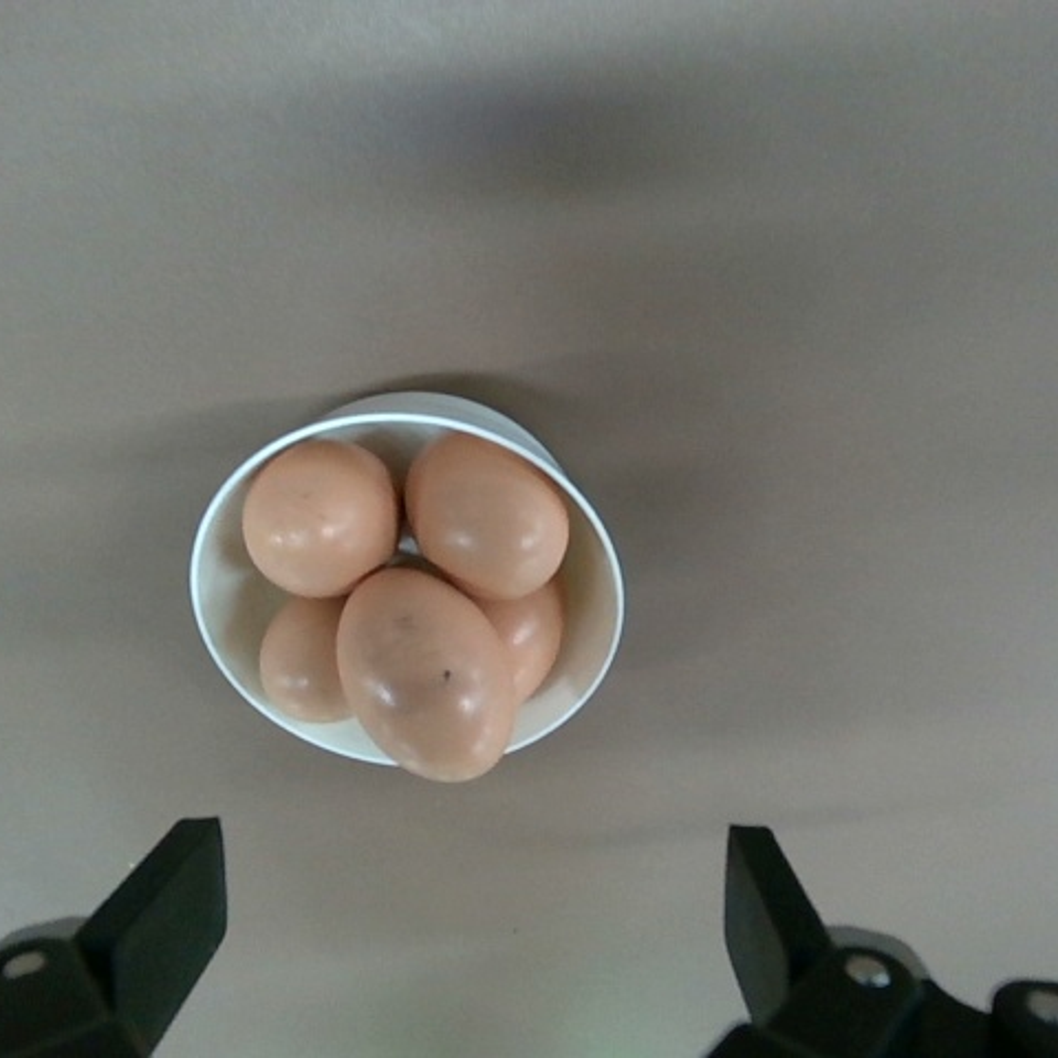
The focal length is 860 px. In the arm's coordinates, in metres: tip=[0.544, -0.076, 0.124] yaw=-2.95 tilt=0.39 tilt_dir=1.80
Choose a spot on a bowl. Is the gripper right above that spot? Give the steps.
Bowl: pixel (589, 574)
Spot straight below the gripper: (489, 655)
Error right in the image ≈ 0.028 m
Error up in the image ≈ 0.002 m
Image right, in the arm's axes = (cos(yaw), sin(yaw)) = (cos(-2.95), sin(-2.95)) = (-0.982, -0.190)
Image up, in the arm's axes = (-sin(yaw), cos(yaw)) = (0.190, -0.982)
Move = error right × image right + error up × image up = 0.028 × (-0.982, -0.190) + 0.002 × (0.190, -0.982) = (-0.027, -0.007) m
Goal = tip + move = (0.544, -0.076) + (-0.027, -0.007) = (0.517, -0.083) m
Length of the move = √((-0.027)² + (-0.007)²) = 0.028 m
Lined up (within 0.02 m)? 0.028 ≥ 0.02, so no
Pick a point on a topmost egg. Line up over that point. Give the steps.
Topmost egg: pixel (486, 516)
Spot straight below the gripper: (489, 655)
Error right in the image ≈ 0.000 m
Error up in the image ≈ 0.030 m
Image right, in the arm's axes = (cos(yaw), sin(yaw)) = (cos(-2.95), sin(-2.95)) = (-0.982, -0.190)
Image up, in the arm's axes = (-sin(yaw), cos(yaw)) = (0.190, -0.982)
Move = error right × image right + error up × image up = 0.000 × (-0.982, -0.190) + 0.030 × (0.190, -0.982) = (0.006, -0.029) m
Goal = tip + move = (0.544, -0.076) + (0.006, -0.029) = (0.550, -0.105) m
Length of the move = √(0.006² + (-0.029)²) = 0.030 m
Lined up already (within 0.02 m)? 0.030 ≥ 0.02, so no
